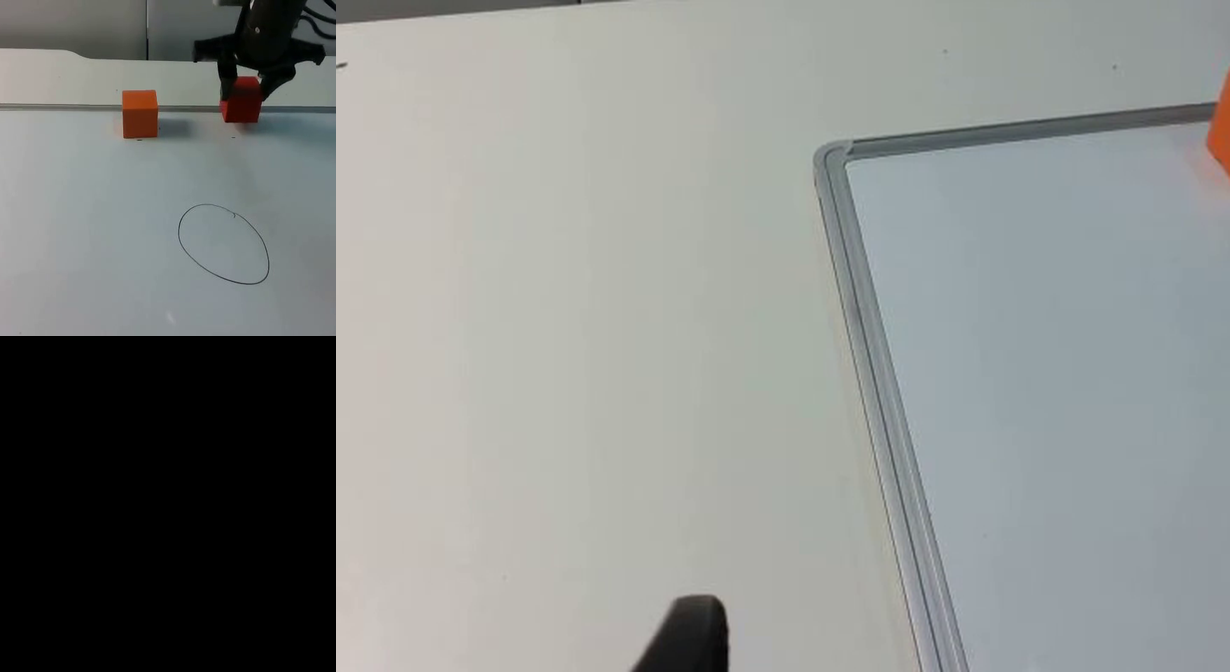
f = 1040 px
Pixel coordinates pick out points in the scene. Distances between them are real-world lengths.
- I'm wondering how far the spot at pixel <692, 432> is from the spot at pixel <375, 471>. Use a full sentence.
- As the crow flies, the spot at pixel <375, 471> to the spot at pixel <692, 432> is 6 inches.
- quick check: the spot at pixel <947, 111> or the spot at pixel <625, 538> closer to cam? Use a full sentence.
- The nearer to the camera, of the spot at pixel <947, 111> and the spot at pixel <625, 538>, is the spot at pixel <625, 538>.
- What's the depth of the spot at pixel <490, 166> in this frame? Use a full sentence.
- Relative to the camera, the spot at pixel <490, 166> sits at a depth of 25 inches.
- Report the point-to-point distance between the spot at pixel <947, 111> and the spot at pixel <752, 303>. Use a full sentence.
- The direct distance between the spot at pixel <947, 111> and the spot at pixel <752, 303> works out to 8 inches.
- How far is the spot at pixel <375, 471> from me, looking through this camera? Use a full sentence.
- The spot at pixel <375, 471> has a depth from the camera of 18 inches.
